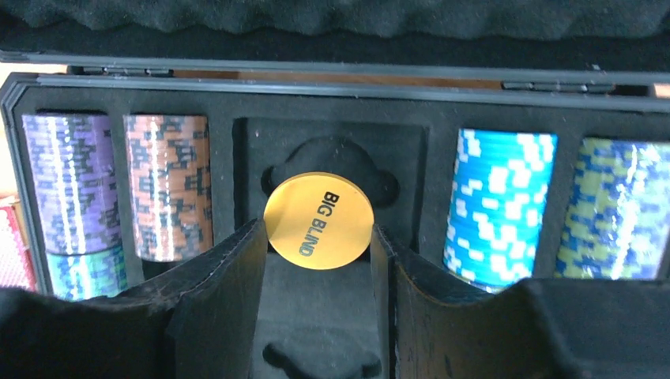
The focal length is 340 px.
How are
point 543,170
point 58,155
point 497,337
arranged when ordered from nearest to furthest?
1. point 497,337
2. point 543,170
3. point 58,155

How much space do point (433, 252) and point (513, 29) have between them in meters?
0.100

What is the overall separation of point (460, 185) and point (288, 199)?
0.244ft

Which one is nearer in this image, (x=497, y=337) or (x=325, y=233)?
(x=497, y=337)

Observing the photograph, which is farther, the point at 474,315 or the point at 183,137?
the point at 183,137

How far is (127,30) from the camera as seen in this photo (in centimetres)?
15.0

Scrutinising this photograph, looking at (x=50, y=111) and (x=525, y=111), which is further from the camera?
(x=50, y=111)

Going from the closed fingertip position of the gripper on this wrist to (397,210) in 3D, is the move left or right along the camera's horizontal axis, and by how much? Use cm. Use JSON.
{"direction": "right", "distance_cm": 3.9}

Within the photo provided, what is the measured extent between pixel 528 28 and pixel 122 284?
226 mm

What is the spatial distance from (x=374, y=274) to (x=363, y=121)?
0.066 m

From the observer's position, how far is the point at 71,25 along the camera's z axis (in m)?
0.151

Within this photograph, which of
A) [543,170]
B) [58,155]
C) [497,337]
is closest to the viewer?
[497,337]

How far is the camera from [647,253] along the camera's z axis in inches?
5.34

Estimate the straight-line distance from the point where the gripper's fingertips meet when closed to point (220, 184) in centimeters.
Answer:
5.4

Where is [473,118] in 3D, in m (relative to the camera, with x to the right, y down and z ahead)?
(0.060, -0.030, 0.144)

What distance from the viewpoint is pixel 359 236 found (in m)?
0.149

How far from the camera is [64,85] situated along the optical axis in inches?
6.29

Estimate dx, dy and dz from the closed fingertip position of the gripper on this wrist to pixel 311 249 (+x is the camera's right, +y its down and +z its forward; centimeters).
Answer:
(-0.3, 1.0, 0.3)

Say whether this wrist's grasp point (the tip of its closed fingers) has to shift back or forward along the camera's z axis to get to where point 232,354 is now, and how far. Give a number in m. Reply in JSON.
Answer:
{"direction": "back", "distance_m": 0.053}

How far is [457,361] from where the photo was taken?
0.050m

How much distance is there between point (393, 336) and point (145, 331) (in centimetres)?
5.7

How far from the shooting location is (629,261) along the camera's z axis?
5.41 inches

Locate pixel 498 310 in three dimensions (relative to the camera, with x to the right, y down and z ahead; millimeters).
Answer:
(19, 14, 38)

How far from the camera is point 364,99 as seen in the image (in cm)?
14.7

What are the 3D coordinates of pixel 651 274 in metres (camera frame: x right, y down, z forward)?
(0.132, 0.036, 0.139)

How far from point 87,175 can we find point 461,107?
0.175m

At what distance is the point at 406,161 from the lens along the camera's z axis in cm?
16.3
